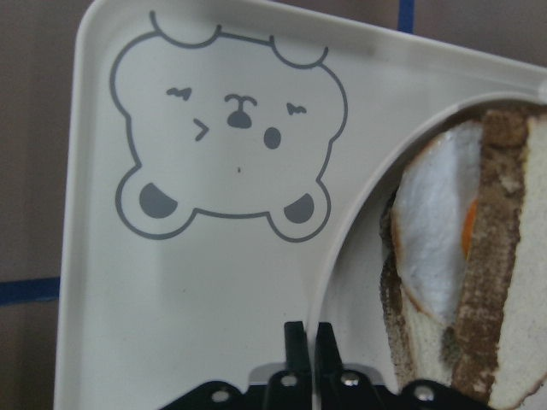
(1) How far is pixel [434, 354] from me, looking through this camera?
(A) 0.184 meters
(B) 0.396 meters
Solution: A
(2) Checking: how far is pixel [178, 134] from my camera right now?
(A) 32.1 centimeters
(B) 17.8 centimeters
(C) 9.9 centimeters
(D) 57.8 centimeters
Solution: B
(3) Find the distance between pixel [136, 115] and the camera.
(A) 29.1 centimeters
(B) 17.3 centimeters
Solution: B
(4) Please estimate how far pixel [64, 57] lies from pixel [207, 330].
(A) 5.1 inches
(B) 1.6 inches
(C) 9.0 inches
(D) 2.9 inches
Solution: A
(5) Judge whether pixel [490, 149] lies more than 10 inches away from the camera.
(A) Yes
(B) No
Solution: B
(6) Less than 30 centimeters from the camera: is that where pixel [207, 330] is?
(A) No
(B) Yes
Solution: B
